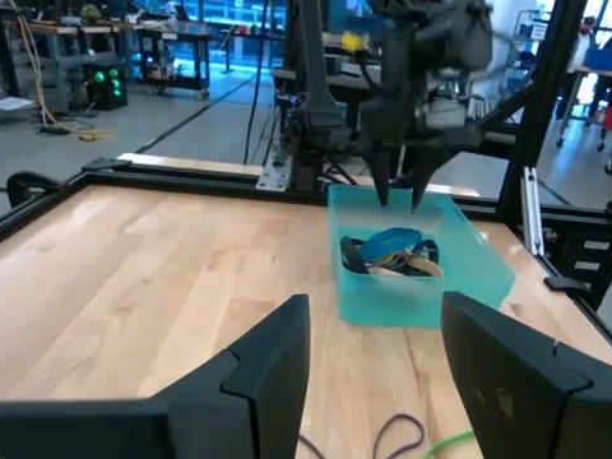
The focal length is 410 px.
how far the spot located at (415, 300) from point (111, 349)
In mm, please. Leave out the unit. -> 288
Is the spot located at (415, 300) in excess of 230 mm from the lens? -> yep
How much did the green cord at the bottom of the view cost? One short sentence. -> Can't tell its price from a photo.
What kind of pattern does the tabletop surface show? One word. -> woodgrain
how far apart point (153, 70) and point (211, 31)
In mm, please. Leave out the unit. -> 949
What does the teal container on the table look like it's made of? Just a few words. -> translucent plastic
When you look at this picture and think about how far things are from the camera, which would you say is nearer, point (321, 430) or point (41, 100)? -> point (321, 430)
